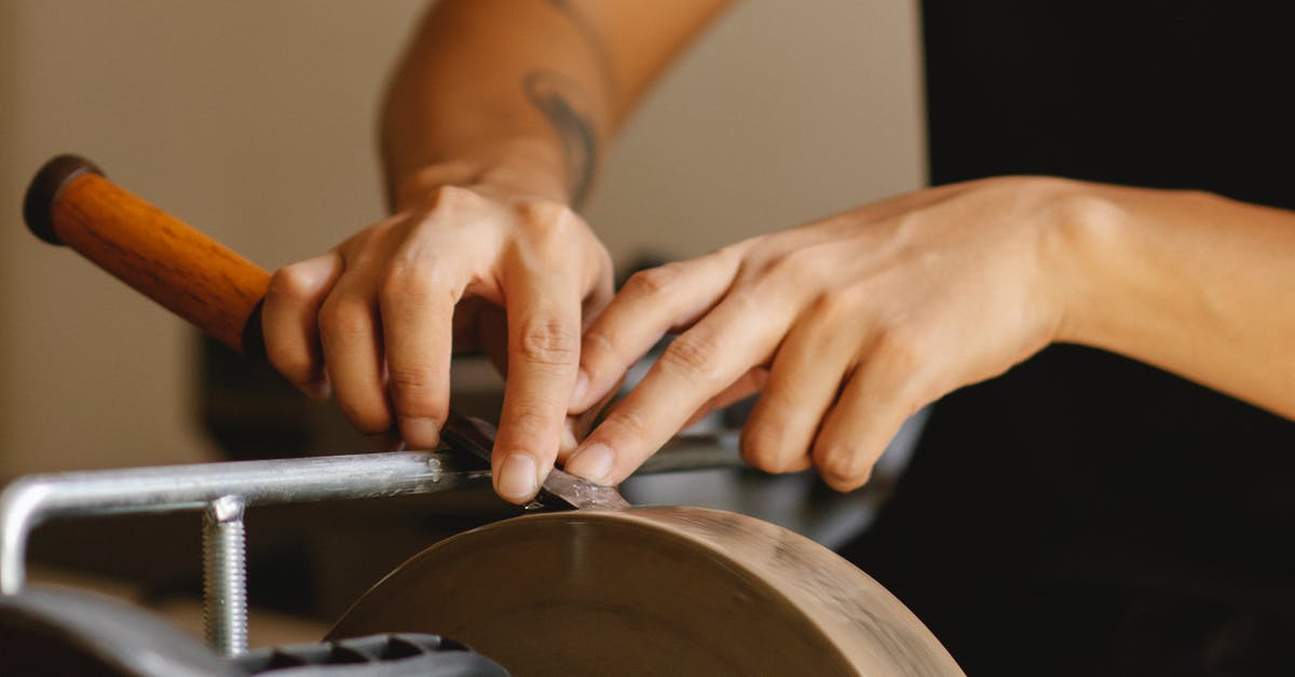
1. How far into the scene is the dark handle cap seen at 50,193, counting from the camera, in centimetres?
Roughly 58.6 cm.
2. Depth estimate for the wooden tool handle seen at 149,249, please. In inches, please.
The depth is 22.3 in.
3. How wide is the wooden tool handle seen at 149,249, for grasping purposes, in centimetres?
It's about 2.6 cm across.
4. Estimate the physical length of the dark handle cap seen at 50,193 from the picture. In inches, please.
around 1.1 in
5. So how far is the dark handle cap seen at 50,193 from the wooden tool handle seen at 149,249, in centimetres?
4.8 cm or so.
